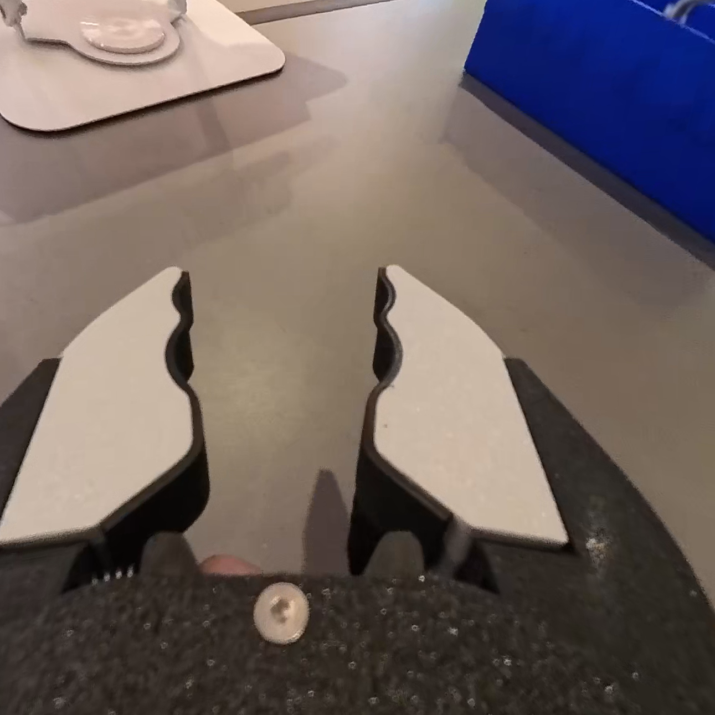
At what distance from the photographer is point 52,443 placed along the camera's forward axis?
6.8cm

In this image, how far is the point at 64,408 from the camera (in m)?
0.073

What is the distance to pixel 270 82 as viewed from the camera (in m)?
0.328

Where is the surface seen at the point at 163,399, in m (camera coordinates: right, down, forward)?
(-0.036, 0.007, 0.078)

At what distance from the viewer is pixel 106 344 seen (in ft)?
0.284

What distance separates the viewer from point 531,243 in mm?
314

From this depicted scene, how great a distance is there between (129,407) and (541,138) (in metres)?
0.418

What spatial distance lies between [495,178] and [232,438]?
0.904 ft

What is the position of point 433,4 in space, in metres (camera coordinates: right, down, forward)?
(0.084, -0.409, 0.484)

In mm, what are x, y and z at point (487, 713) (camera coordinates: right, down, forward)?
(11, 33, 49)

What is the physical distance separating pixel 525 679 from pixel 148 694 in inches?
1.46

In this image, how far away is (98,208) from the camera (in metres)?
0.224

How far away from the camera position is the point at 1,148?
22.3cm

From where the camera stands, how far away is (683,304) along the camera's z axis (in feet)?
1.063

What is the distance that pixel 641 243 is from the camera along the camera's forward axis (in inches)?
13.65

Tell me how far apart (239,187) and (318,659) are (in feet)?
0.868
